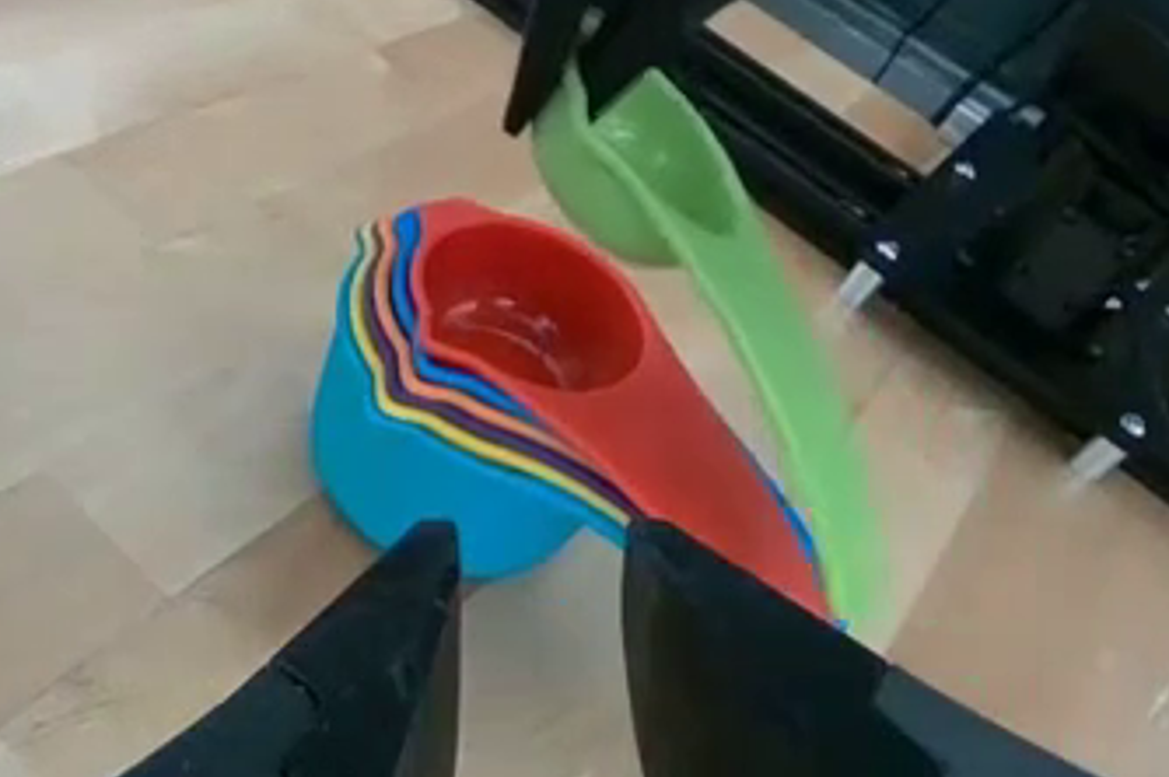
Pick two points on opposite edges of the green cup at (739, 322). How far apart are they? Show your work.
Actual size ≈ 11.9 cm
Edge pixels: (567, 65), (880, 533)
Size in pixels = sqrt((880 - 567)^2 + (533 - 65)^2) = 563 px
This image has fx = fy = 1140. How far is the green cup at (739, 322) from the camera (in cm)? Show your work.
Distance = focal length * actual size / size in pixels = 1140 * 11.9 / 563 = 24.1 cm
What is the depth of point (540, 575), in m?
0.31
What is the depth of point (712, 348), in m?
0.40
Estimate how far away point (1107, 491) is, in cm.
42.0
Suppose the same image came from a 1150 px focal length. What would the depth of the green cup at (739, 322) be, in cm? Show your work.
Distance = focal length * actual size / size in pixels = 1150 * 11.9 / 563 = 24.3 cm
